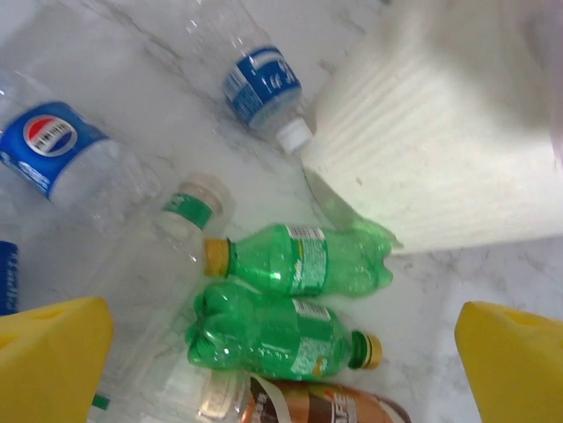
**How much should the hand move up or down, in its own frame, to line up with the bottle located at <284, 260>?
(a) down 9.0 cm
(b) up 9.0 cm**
(a) down 9.0 cm

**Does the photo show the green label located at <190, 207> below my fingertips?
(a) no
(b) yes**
(a) no

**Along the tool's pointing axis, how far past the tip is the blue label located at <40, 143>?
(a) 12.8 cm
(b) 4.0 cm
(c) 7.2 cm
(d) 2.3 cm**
(a) 12.8 cm

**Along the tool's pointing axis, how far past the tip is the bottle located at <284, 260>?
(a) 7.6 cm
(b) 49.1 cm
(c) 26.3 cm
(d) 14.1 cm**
(d) 14.1 cm

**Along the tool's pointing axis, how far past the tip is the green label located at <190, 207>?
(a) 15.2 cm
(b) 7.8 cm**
(a) 15.2 cm

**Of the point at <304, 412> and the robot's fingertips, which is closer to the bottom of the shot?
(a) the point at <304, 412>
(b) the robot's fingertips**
(a) the point at <304, 412>

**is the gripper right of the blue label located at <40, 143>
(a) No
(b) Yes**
(b) Yes

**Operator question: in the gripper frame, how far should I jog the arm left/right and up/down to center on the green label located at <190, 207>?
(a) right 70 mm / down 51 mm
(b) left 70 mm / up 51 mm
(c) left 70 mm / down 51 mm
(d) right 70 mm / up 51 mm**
(c) left 70 mm / down 51 mm

